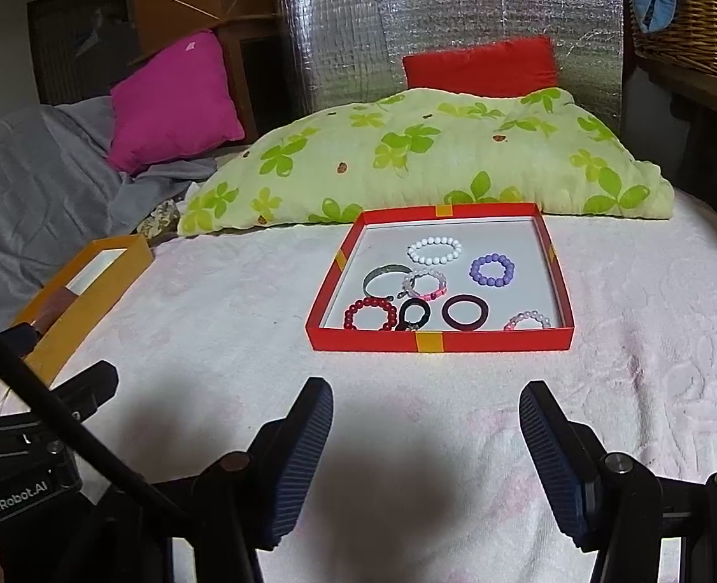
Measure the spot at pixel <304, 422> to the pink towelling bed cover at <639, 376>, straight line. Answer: Estimated: 13 in.
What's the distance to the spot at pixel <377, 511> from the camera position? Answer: 10 in or so.
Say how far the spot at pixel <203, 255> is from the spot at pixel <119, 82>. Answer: Roughly 37 in.
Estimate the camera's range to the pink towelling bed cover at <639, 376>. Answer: The pink towelling bed cover at <639, 376> sits about 11 in away.
